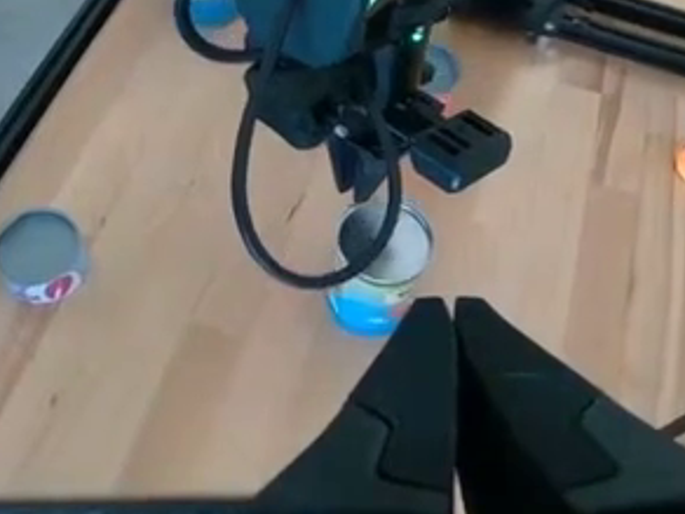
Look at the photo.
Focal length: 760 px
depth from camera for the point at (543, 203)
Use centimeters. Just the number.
66.8
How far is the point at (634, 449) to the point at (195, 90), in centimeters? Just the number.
66.0
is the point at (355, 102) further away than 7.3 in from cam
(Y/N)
Y
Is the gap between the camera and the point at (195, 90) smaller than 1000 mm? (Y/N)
Y
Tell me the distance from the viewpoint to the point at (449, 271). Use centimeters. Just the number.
62.7
